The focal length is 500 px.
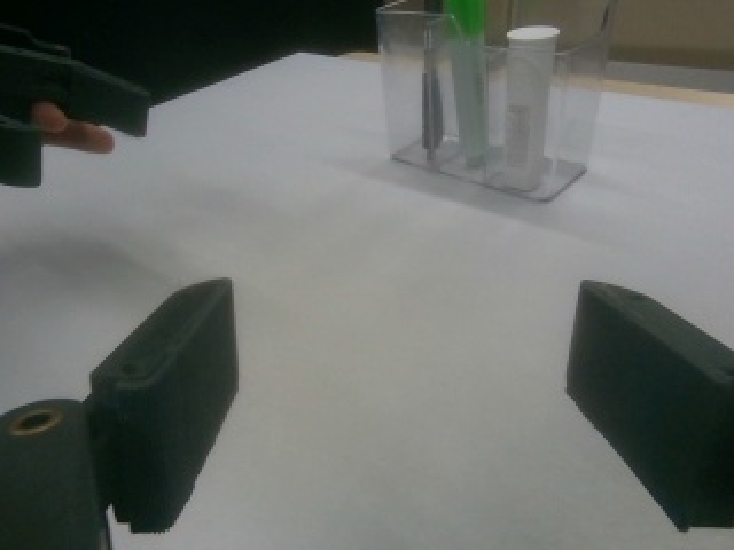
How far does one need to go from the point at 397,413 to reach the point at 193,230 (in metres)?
0.196

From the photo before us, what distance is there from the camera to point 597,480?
0.164 m

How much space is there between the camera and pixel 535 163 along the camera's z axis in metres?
0.293

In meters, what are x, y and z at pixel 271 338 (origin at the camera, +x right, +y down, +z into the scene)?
(-0.045, 0.030, 0.233)

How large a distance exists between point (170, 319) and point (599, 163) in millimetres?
326

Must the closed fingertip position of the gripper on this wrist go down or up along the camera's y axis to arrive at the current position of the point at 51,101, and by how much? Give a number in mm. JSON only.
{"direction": "up", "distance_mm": 92}

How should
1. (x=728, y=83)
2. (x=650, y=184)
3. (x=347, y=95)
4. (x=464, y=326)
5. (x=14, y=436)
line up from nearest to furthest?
(x=14, y=436) → (x=464, y=326) → (x=650, y=184) → (x=347, y=95) → (x=728, y=83)

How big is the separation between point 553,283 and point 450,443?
0.344 ft

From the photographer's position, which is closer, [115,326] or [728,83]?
[115,326]

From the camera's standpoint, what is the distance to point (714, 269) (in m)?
0.240

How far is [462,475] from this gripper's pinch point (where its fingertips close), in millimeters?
88

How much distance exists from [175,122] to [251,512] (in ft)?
1.398

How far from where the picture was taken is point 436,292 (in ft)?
0.813

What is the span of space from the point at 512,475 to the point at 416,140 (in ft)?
0.785

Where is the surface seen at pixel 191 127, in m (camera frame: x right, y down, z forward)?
(-0.168, -0.142, 0.474)

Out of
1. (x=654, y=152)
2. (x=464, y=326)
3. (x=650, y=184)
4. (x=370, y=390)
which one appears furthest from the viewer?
(x=654, y=152)

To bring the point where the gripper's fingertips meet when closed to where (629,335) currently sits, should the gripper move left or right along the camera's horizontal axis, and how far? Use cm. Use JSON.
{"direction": "right", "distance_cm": 3.3}

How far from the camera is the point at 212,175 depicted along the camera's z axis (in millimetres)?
385

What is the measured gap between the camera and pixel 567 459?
17.0 centimetres

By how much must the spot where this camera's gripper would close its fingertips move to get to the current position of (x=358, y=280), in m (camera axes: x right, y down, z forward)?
(-0.011, -0.004, 0.148)

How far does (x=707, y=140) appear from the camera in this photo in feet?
1.134

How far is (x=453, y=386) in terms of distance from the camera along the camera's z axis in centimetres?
20.0

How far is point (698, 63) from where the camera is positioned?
143.6cm

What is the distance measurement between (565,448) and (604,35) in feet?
0.722

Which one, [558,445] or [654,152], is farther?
[654,152]

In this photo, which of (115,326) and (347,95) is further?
(347,95)

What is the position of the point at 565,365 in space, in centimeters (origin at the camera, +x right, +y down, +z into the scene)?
(8.0, 3.7, 20.3)
